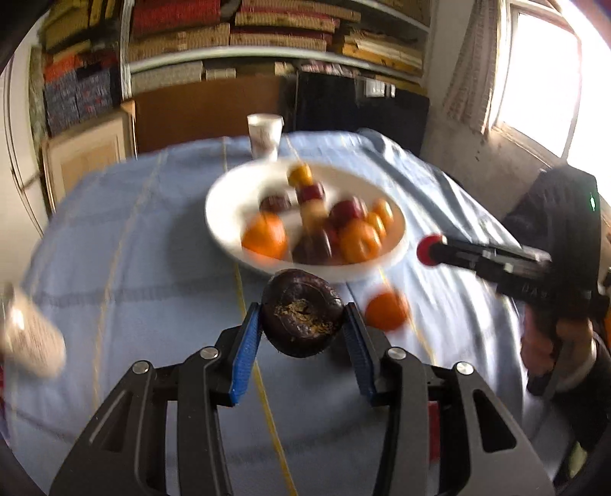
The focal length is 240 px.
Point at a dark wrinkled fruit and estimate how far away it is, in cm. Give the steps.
Pixel: (302, 310)
Endpoints: (282, 352), (316, 276)
Span in pixels = √((316 − 282)² + (352 − 276)²) = 83 px
Real span ≈ 4.3 cm
Distance = focal length × real span / span in pixels = 240 × 4.3 / 83 = 12.4 cm
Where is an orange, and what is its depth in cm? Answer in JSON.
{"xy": [387, 312], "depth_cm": 18.3}
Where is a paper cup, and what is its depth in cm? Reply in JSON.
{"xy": [264, 126], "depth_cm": 40.2}
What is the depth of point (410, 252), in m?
0.29
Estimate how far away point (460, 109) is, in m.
1.04
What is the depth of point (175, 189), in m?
0.35
